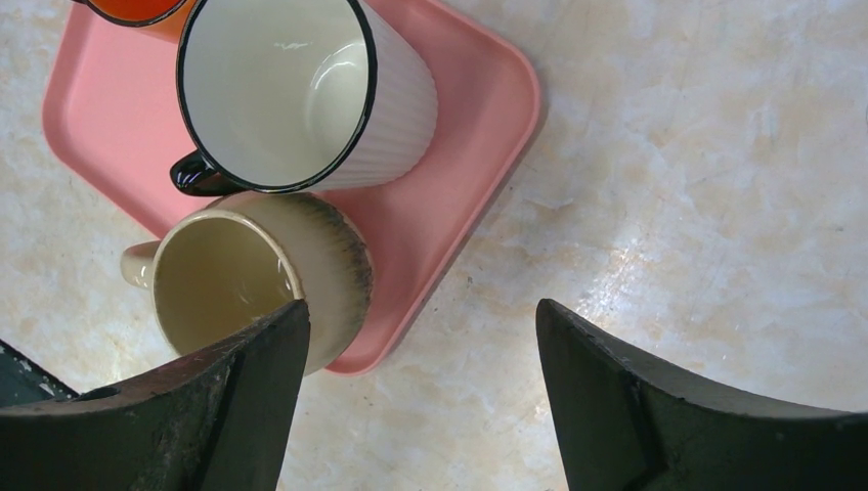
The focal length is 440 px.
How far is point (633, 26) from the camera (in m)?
0.220
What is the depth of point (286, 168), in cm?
21.6
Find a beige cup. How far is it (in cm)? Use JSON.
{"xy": [221, 292], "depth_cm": 23.5}
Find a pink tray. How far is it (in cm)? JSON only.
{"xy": [116, 133], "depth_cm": 31.5}
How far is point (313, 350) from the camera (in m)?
0.205
